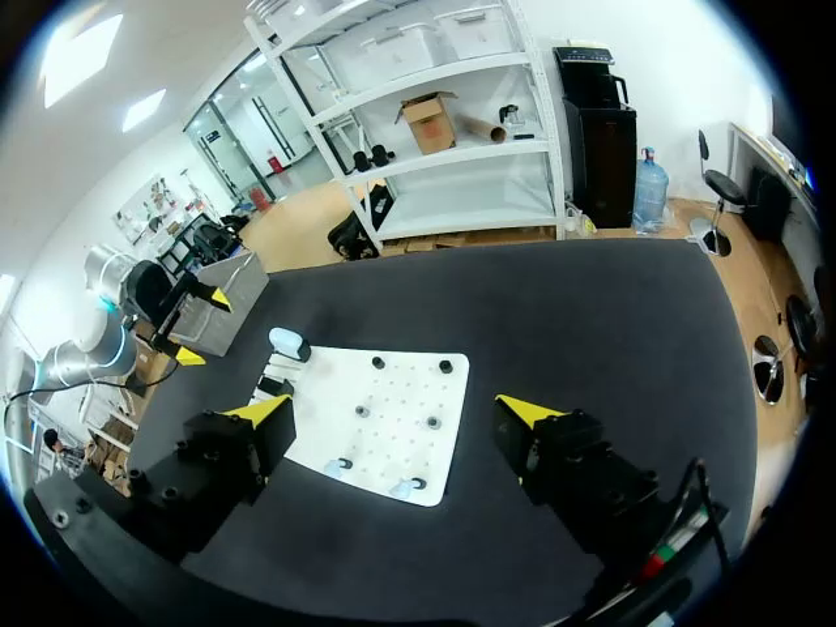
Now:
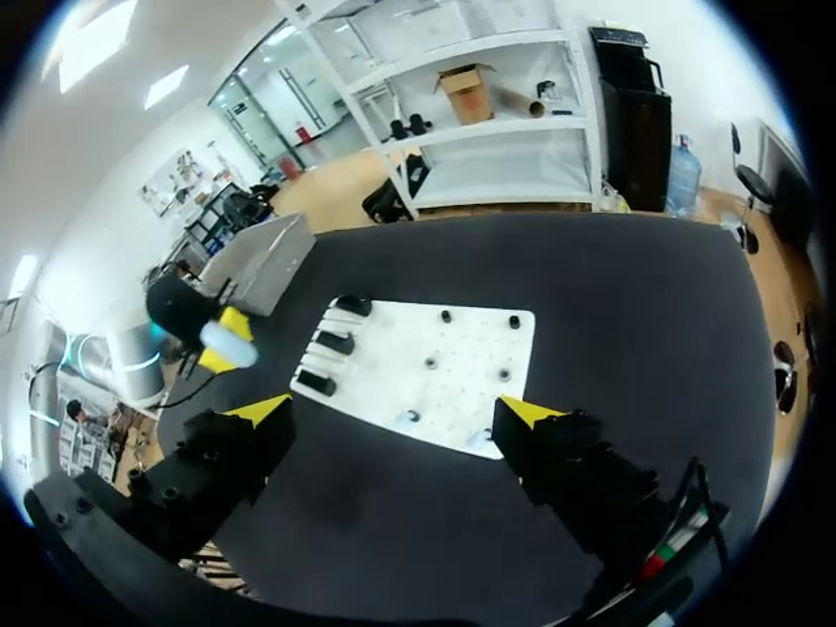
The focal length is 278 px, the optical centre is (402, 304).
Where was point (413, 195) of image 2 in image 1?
[377, 227]
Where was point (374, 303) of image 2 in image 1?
[313, 349]
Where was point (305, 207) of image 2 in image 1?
[272, 239]
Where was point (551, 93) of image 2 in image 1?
[514, 117]
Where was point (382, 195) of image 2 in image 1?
[346, 227]
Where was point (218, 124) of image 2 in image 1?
[192, 152]
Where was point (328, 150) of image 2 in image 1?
[298, 181]
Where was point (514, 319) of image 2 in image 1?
[445, 363]
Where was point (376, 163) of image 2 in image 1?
[341, 196]
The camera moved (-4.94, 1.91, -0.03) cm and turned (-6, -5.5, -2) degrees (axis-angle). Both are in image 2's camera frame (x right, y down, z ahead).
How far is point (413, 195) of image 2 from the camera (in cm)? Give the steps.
Same point in image 1: (377, 227)
Lens distortion: small
Corrected for the turn = (377, 227) rotated by (6, 5.5, 2) degrees = (407, 195)
Disparity in x = 407 - 413 = -6 px, too small to triangulate
Depth by eye: about 170.7 cm
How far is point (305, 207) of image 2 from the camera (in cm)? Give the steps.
Same point in image 1: (272, 239)
Lens distortion: too large to triangulate
Depth by eye: about 288.3 cm
